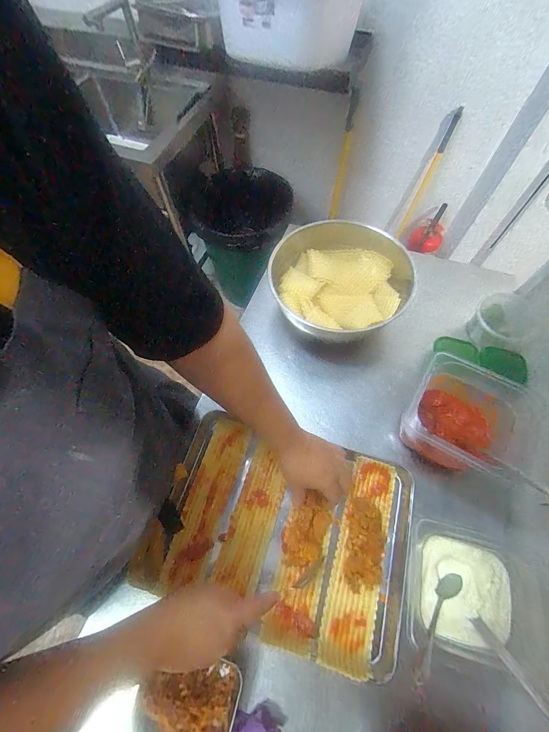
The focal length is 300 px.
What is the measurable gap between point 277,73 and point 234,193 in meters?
0.63

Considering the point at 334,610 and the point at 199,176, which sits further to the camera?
the point at 199,176

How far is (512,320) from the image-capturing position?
25.91 inches

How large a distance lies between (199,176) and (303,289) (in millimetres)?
1121

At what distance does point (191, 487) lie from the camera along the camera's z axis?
0.55m

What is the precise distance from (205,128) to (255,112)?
0.26 metres

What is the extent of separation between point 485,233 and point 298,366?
1.21m

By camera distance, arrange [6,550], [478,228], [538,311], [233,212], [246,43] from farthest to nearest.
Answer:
[233,212] > [478,228] > [246,43] > [538,311] > [6,550]

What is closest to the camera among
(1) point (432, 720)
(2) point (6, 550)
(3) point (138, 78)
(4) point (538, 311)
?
(2) point (6, 550)

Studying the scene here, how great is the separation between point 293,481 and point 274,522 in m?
0.09

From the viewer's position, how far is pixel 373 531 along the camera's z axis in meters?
0.50

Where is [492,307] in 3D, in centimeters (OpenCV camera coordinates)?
(48.3, -12.9, 67.3)

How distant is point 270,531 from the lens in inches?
20.56

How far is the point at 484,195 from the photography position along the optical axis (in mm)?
1230

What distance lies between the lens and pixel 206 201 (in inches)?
60.13

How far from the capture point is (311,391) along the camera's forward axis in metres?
0.64

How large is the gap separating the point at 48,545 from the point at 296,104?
1245 millimetres

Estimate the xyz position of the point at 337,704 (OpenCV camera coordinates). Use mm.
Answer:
(90, 482, 433)

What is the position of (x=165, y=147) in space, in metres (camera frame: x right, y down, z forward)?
(-0.483, -0.971, 1.353)

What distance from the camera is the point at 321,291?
2.259 ft

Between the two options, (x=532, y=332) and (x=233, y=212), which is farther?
(x=233, y=212)

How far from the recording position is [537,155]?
1.00 metres

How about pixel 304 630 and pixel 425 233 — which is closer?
pixel 304 630
